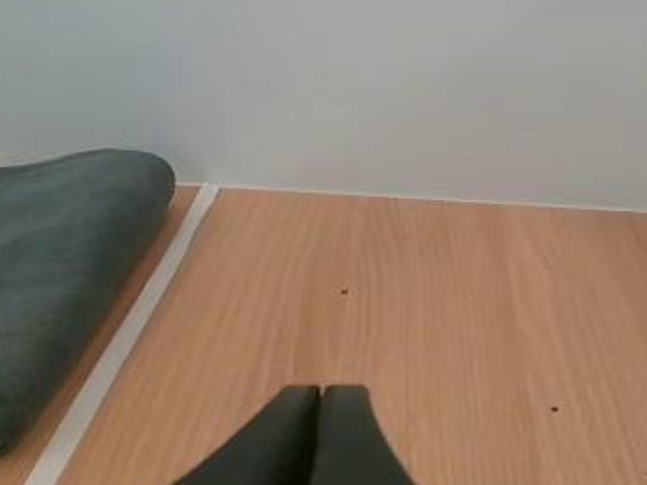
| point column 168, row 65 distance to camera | 464 mm. |
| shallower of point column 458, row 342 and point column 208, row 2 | Point column 458, row 342. |
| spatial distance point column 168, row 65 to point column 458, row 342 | 257 mm. |
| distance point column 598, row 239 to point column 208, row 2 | 282 mm. |
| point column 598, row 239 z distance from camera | 439 mm. |
